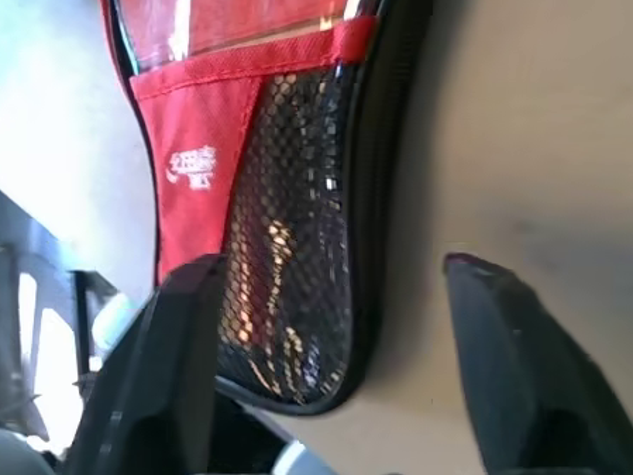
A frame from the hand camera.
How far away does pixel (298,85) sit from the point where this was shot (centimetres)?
It's roughly 18 cm from the lens.
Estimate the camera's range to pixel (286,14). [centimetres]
18 cm.
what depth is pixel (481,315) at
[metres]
0.11 m from the camera.
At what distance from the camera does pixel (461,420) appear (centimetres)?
Roughly 17 cm from the viewpoint.
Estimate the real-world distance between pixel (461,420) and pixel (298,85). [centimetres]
Looks like 11 cm.
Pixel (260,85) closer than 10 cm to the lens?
no
